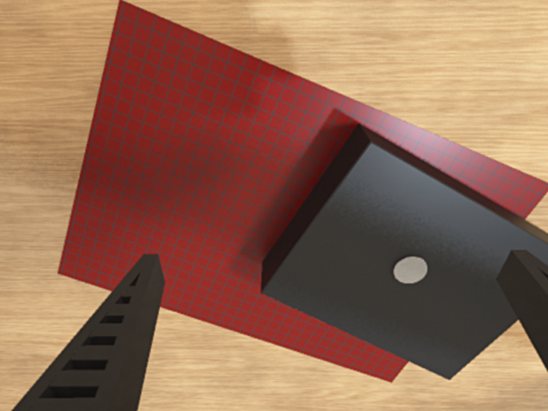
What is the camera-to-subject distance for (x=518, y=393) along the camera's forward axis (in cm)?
35.0

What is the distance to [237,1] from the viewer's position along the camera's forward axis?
0.665ft

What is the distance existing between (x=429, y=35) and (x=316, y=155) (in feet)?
0.307

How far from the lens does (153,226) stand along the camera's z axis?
0.889 feet

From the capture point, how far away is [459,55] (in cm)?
21.6

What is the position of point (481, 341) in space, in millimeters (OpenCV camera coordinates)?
(140, 90, 272)

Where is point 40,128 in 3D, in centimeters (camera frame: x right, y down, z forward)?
(-14.8, -4.9, 23.8)

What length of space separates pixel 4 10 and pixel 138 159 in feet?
0.360

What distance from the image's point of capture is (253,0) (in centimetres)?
20.2

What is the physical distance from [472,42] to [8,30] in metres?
0.263

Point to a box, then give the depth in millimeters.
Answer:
(388, 226), 229 millimeters

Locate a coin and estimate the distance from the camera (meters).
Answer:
(410, 268), 0.241 meters

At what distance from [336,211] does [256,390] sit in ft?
0.696

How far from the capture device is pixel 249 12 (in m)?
0.205

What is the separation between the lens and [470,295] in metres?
0.253

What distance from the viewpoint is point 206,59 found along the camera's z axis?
21.6 cm
